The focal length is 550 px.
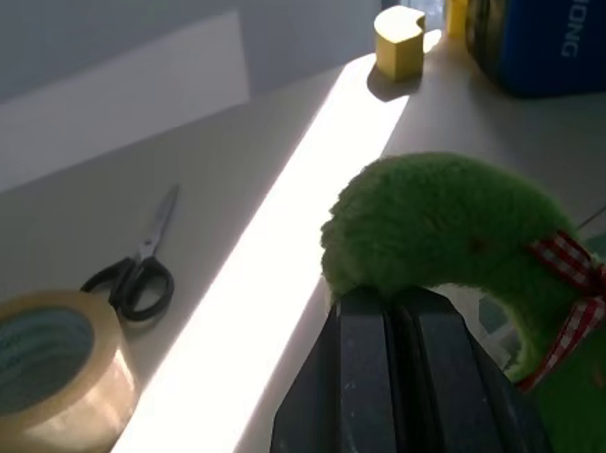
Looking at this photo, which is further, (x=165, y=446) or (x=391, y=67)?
(x=391, y=67)

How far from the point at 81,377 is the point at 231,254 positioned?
0.528ft

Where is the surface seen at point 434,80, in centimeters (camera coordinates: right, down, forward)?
(15.2, -16.8, 63.9)

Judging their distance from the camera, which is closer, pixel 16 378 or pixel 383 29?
pixel 16 378

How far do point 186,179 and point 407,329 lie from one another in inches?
17.84

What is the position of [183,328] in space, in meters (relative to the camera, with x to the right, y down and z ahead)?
(-0.080, 0.069, 0.372)

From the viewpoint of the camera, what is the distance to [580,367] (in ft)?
0.386

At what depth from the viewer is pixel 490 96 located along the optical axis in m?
0.597

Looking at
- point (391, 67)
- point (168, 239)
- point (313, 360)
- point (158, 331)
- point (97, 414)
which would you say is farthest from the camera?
point (391, 67)

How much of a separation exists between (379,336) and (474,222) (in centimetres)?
3.8

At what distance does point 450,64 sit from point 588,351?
60.3 cm

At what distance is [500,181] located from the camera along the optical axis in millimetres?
103

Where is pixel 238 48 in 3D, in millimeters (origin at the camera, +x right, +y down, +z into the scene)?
(-96, -269, 858)

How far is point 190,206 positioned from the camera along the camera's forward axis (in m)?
0.480

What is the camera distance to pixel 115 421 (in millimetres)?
305

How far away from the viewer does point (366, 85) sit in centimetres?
64.2

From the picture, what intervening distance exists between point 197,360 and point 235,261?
0.305ft

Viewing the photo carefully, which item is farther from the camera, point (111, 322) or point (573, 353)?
point (111, 322)

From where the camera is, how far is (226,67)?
85.9cm

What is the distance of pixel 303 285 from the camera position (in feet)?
1.296

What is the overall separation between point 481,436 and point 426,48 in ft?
2.326

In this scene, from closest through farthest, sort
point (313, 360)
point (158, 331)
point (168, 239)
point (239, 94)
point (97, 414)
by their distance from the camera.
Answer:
point (313, 360), point (97, 414), point (158, 331), point (168, 239), point (239, 94)

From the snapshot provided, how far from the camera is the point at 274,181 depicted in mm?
503
